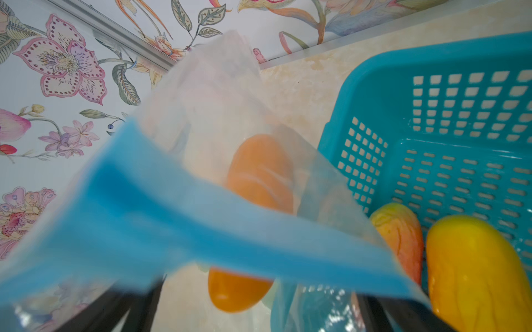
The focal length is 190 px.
Prompt: What is the remaining forward travel for the fingers to reach the big orange mango at (479, 286)?
Response: about 0.016 metres

Prompt: I'm aiming for the big orange mango at (479, 286): left or right from here?
Response: right

Prompt: what sideways move puts the gripper in line with the teal basket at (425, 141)?
Response: 0.178 metres right

